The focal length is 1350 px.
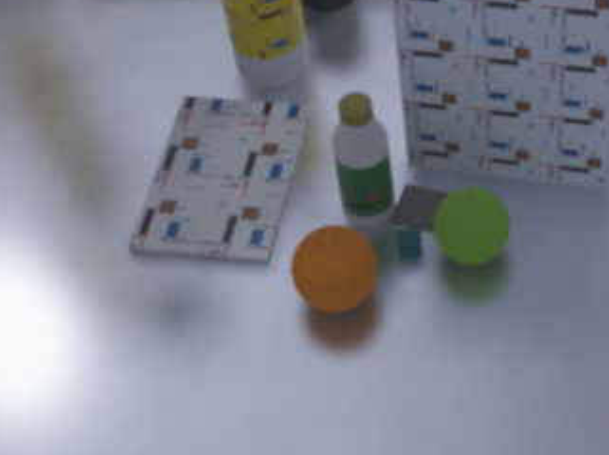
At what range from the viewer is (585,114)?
117.3 centimetres

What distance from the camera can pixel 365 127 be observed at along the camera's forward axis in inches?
45.91

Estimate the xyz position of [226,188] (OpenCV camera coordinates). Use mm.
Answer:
(-73, -37, 1292)

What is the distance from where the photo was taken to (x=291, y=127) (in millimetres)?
1330

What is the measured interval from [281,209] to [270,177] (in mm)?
38

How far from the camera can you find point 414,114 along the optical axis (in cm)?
123.1

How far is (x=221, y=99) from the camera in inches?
53.76

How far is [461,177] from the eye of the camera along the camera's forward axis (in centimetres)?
127.7

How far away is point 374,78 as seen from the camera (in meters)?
1.37

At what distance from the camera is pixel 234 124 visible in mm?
1342

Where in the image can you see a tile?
(418, 207)

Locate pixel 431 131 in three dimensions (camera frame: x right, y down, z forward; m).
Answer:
(0.117, -0.089, 1.244)

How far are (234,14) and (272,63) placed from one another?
0.228 feet
